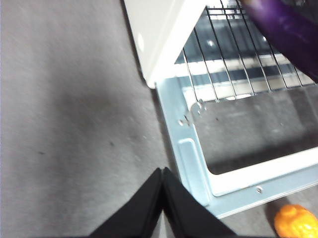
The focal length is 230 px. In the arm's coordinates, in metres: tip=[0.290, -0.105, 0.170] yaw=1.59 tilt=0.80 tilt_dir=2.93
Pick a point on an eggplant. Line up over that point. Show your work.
Eggplant: at (290, 29)
Going straight down, the gripper lands at: (133, 197)
Gap right in the image ~ 0.160 m
Gap up in the image ~ 0.176 m
Image right, in the arm's axes = (cos(yaw), sin(yaw)) = (cos(1.59), sin(1.59)) = (-0.019, 1.000)
Image up, in the arm's axes = (-sin(yaw), cos(yaw)) = (-1.000, -0.019)
Move = gap right * image right + gap up * image up = 0.160 * (-0.019, 1.000) + 0.176 * (-1.000, -0.019) = (-0.179, 0.157) m
Target = tip + move = (0.290, -0.105) + (-0.179, 0.157) = (0.111, 0.052) m
Length of the move = sqrt((-0.179)**2 + 0.157**2) = 0.238 m
Lined up before moving (within 0.02 m)? 0.238 >= 0.02, so no
